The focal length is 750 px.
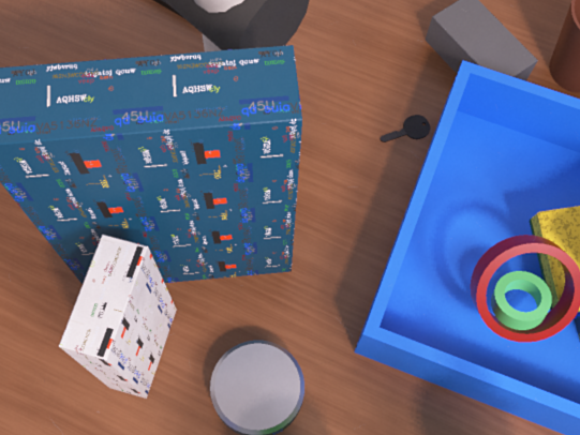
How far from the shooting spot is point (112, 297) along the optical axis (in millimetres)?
549

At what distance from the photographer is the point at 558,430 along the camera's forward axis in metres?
0.691

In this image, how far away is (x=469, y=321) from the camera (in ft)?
2.400

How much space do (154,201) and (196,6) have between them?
16.7 cm

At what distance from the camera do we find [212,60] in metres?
0.482

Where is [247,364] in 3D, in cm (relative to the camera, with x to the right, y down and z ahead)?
(-3.9, 13.3, 67.9)

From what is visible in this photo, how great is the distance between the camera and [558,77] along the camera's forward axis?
0.829m

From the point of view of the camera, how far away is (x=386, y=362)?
0.709m

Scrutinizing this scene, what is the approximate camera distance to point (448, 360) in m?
0.644

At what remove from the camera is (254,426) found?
25.93 inches

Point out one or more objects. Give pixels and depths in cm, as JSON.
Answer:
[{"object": "box", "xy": [477, 40], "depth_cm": 80.6}, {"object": "can", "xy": [257, 389], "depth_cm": 67.1}, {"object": "key", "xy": [410, 129], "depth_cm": 81.0}]

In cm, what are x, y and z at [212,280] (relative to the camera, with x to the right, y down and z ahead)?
(-7.7, 6.2, 74.5)
